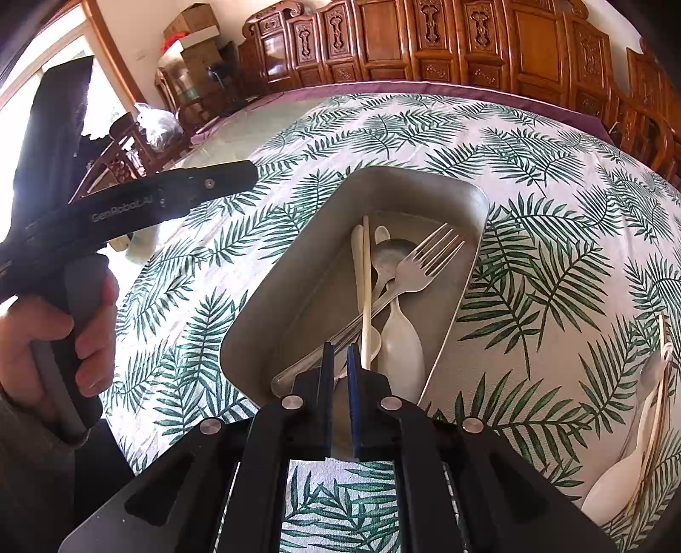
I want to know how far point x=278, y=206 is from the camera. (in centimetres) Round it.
31
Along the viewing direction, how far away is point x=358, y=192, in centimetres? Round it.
23
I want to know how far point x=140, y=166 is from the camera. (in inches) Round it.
45
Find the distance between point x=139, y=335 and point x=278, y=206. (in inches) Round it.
10
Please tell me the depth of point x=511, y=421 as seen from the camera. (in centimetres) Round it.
13
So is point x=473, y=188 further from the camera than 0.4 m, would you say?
No.
